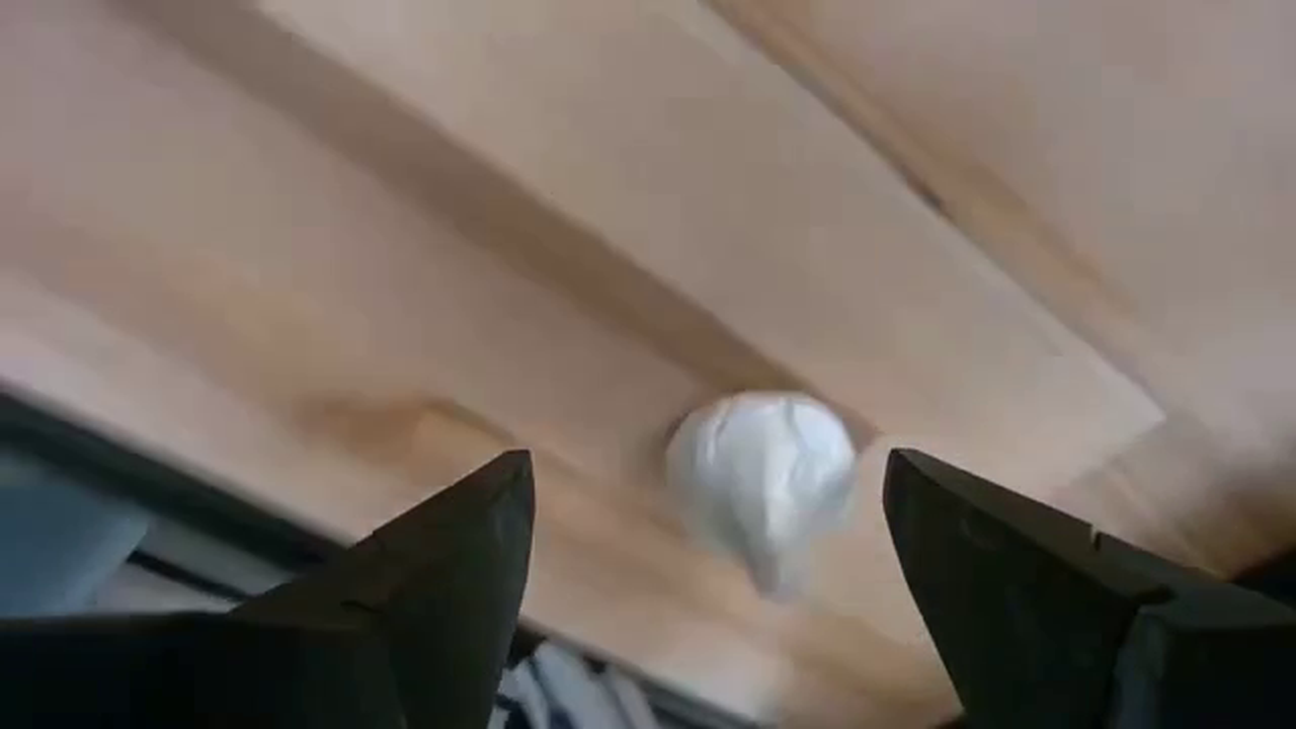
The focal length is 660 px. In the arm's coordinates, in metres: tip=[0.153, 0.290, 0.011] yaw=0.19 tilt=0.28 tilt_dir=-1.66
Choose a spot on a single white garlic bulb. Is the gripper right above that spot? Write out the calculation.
Single white garlic bulb: at (764, 480)
Spot straight below the gripper: (724, 476)
Error right in the image ≈ 0.007 m
Error up in the image ≈ 0.003 m
Image right, in the arm's axes = (cos(yaw), sin(yaw)) = (cos(0.19), sin(0.19)) = (0.982, 0.189)
Image up, in the arm's axes = (-sin(yaw), cos(yaw)) = (-0.189, 0.982)
Move = error right * image right + error up * image up = 0.007 * (0.982, 0.189) + 0.003 * (-0.189, 0.982) = (0.006, 0.004) m
Target = tip + move = (0.153, 0.290) + (0.006, 0.004) = (0.159, 0.294) m
Distance to move = sqrt(0.006^2 + 0.004^2) = 0.007 m
Lined up (within 0.02 m)? 0.007 < 0.02, so yes
